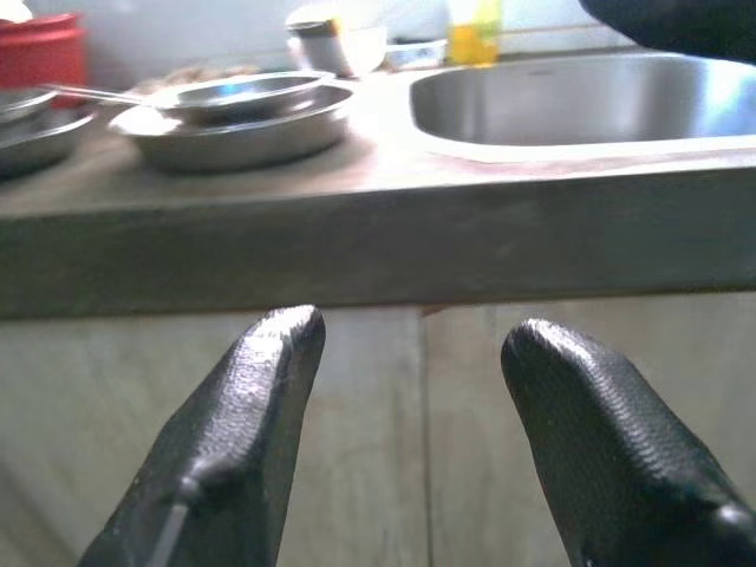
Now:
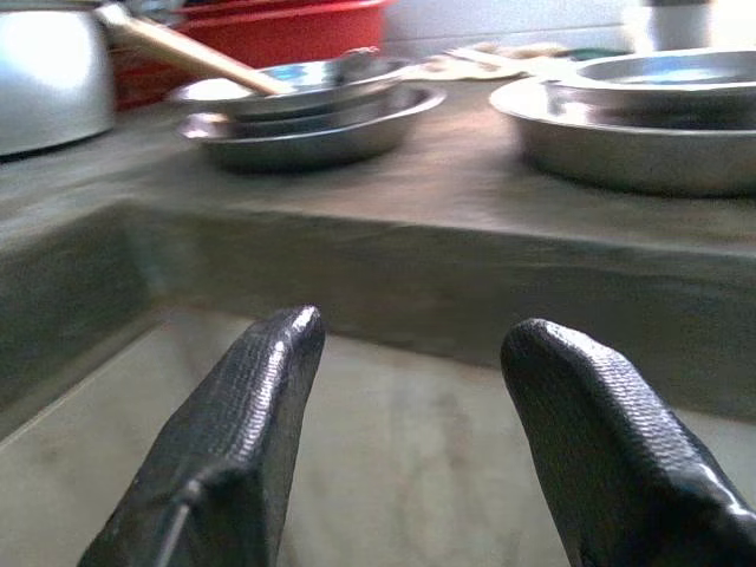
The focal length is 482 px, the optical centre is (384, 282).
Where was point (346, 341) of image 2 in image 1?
[18, 319]
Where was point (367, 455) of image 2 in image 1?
[93, 423]
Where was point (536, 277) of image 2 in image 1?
[121, 236]
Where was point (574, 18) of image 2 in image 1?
[261, 44]
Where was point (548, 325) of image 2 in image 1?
on the gripper
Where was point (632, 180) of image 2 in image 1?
[189, 165]
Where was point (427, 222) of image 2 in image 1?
[39, 212]
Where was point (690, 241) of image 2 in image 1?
[202, 197]
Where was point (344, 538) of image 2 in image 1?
[108, 514]
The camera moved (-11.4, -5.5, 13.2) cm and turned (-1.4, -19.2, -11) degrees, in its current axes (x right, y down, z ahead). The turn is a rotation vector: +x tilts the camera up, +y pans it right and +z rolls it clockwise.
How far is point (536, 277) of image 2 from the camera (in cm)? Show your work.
Match in image 1: (121, 236)
Lens distortion: small
Without the rotation = (121, 236) rotated by (1.4, 19.2, 11) degrees = (315, 200)
Parallax in x = 315 − 536 = -221 px
Pixels from centre = 315 − 384 = -69 px
Depth = (focal length × move right − pixels from centre × move ahead) / parallax = (482 × (-11.4) − (-69) × 13.2) / (-221) = (-5494.8 − (-910.8)) / (-221) = -4584 / (-221) = 20.7 cm
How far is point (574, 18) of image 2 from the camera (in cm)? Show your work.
Match in image 1: (261, 44)
Lens distortion: small
Without the rotation = (261, 44) rotated by (1.4, 19.2, 11) degrees = (472, 29)
Parallax in x = 472 − 574 = -102 px
Pixels from centre = 472 − 384 = 88 px
Depth = (focal length × move right − pixels from centre × move ahead) / parallax = (482 × (-11.4) − 88 × 13.2) / (-102) = (-5494.8 − 1161.6) / (-102) = -6656.4 / (-102) = 65.3 cm
